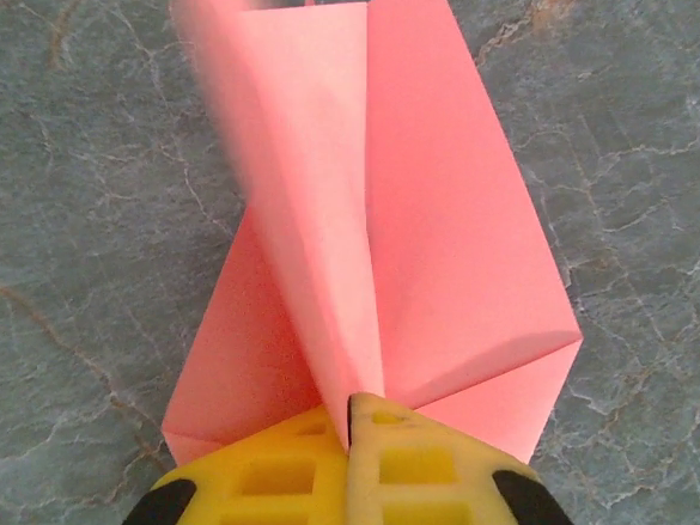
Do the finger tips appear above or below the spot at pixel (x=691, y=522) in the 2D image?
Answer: The finger tips appear above the spot at pixel (x=691, y=522) in the 2D image.
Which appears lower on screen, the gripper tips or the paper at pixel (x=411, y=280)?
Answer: In the picture, the gripper tips appear lower than the paper at pixel (x=411, y=280).
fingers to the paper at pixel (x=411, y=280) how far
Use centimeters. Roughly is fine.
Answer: About 4cm straight-line.
